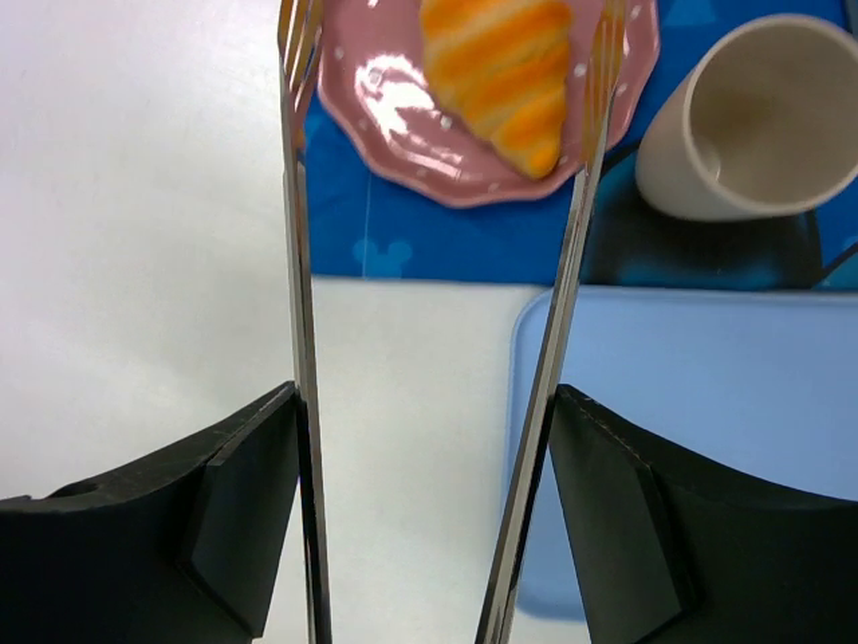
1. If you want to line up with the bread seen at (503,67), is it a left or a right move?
Right.
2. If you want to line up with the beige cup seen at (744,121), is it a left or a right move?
Right.
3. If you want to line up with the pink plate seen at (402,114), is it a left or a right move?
Left.
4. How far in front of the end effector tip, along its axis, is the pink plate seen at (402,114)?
21.2 centimetres.
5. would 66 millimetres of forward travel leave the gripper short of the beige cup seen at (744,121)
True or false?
True.
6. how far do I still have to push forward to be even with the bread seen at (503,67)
18.6 centimetres.
